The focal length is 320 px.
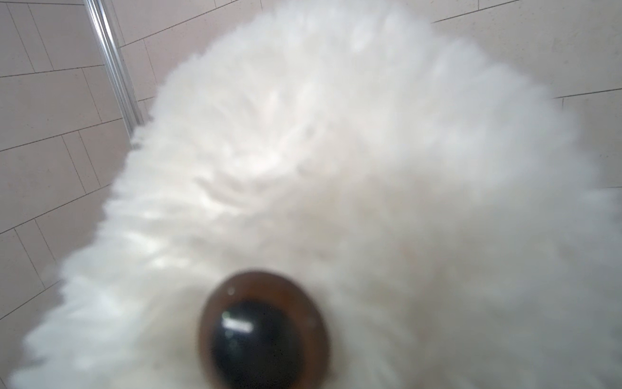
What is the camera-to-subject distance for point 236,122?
70mm

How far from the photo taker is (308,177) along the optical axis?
0.07 meters

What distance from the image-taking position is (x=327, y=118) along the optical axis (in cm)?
6.8

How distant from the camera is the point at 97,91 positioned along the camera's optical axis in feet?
2.29

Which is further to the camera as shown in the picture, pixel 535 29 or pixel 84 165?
pixel 84 165

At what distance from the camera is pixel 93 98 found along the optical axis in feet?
2.26

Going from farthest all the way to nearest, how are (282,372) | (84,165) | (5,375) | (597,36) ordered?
(84,165)
(5,375)
(597,36)
(282,372)

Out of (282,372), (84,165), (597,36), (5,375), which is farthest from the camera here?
(84,165)

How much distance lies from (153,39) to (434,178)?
0.79m

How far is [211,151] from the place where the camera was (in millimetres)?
70

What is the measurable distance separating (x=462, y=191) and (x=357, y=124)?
0.078 ft

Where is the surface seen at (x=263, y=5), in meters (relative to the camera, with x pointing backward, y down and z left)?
(-0.580, -0.325, 0.091)

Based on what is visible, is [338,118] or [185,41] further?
[185,41]

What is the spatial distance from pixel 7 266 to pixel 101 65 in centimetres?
45.5

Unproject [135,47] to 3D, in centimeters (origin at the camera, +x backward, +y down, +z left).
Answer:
(-70.6, -32.4, 41.5)

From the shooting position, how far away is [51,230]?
0.60 meters

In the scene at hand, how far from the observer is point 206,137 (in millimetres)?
71

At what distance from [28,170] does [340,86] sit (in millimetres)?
756

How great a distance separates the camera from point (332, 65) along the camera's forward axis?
0.236 feet

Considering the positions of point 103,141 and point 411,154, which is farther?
point 103,141

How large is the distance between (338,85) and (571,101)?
22.26 inches

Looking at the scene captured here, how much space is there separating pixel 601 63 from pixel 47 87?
942 millimetres

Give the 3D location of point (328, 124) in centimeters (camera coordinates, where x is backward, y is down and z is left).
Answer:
(-6.7, -1.3, -0.3)
